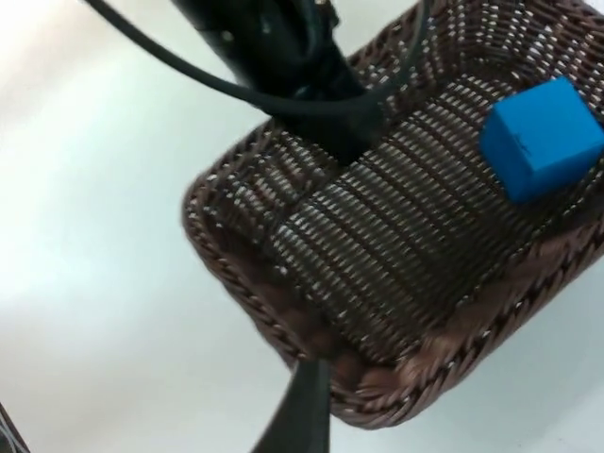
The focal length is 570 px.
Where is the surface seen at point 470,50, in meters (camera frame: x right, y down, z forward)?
(0.131, -0.149, 0.447)

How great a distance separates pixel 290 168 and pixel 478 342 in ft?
0.622

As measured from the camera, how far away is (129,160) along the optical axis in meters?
0.474

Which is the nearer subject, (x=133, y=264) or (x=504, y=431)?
(x=504, y=431)

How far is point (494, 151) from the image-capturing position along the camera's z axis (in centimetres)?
41.0

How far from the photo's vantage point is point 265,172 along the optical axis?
0.415m

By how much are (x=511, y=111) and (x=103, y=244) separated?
12.28 inches

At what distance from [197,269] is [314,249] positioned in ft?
0.300

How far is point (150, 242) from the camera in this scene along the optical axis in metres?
0.449

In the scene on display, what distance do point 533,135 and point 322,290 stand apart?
0.571ft

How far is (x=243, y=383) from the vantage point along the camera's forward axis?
408 mm

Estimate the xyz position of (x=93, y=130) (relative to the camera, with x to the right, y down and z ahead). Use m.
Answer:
(-0.174, -0.094, 0.486)

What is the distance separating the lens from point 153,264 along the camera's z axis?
443mm

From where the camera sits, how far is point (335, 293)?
414 mm

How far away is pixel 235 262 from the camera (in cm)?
36.5

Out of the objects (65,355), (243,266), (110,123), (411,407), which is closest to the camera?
(411,407)

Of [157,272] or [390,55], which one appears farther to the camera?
[157,272]

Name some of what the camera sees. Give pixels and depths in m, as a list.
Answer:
- cube (541, 139): 0.367 m
